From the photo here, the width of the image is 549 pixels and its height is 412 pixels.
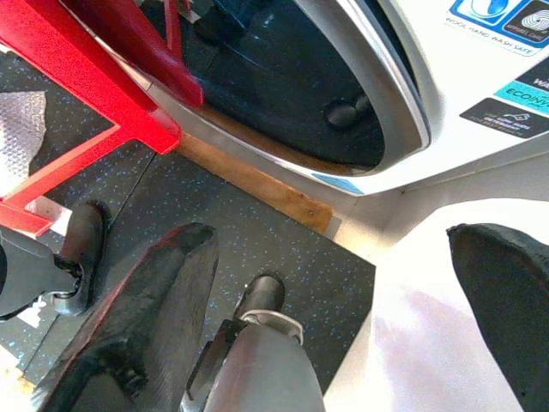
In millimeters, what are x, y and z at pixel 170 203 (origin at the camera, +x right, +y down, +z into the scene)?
(-201, 5, 659)

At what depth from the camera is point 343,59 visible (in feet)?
0.677

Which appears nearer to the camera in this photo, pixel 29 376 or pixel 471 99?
pixel 471 99

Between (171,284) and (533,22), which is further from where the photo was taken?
(533,22)

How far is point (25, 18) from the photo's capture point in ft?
1.058

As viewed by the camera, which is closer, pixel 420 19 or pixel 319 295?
pixel 420 19

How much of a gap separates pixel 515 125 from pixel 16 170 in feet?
2.615

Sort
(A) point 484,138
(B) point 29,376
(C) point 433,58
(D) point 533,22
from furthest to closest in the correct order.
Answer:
(B) point 29,376
(A) point 484,138
(C) point 433,58
(D) point 533,22

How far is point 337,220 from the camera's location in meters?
0.810

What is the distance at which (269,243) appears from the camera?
0.655m

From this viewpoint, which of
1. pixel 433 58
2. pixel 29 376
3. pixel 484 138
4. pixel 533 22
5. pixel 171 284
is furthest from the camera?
pixel 29 376

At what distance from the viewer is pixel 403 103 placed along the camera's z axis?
0.215 metres

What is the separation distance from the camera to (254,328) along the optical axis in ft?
0.968

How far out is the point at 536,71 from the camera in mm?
185

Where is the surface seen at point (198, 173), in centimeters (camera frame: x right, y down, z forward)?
(-14.7, -5.2, 66.2)

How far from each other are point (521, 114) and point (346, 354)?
1.788 feet

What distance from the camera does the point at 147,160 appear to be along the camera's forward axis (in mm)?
662

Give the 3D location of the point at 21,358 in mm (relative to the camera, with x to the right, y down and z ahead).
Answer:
(-477, 295, 648)

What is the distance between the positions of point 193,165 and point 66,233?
0.868 feet

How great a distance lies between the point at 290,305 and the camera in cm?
65.0

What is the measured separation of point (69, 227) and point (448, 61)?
661 mm

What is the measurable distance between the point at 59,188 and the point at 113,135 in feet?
0.721

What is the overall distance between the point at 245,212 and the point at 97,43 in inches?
14.04
